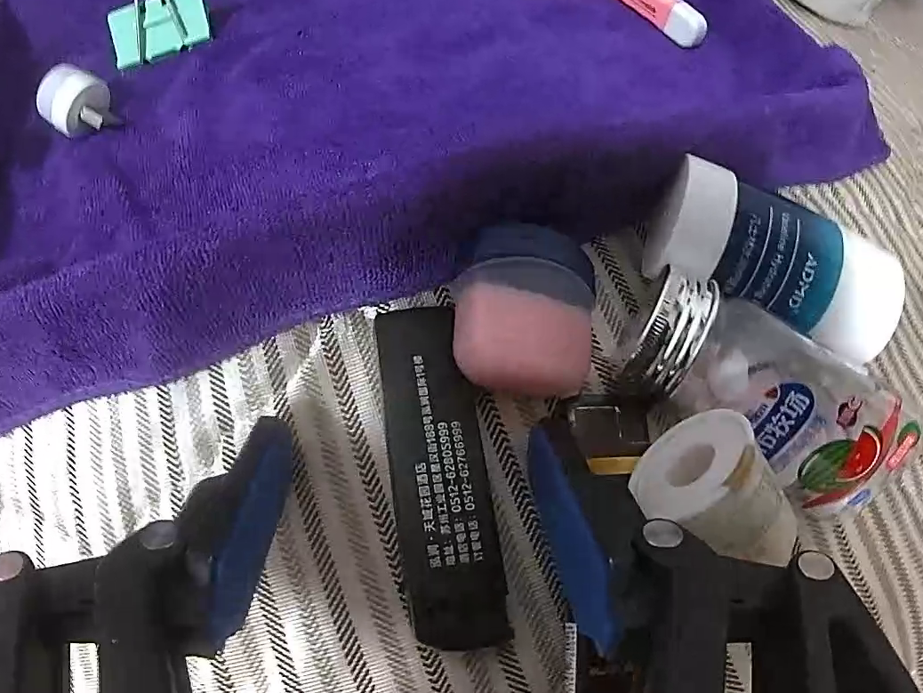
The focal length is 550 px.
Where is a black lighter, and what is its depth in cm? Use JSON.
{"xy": [444, 482], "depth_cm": 10.3}
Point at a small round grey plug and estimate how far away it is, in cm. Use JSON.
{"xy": [70, 100], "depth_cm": 15.6}
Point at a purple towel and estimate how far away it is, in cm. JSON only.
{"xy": [333, 100], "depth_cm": 17.3}
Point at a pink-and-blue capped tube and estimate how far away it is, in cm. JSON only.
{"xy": [524, 309], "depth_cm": 11.8}
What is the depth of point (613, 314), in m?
0.138
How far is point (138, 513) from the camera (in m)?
0.115
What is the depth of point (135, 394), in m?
0.130
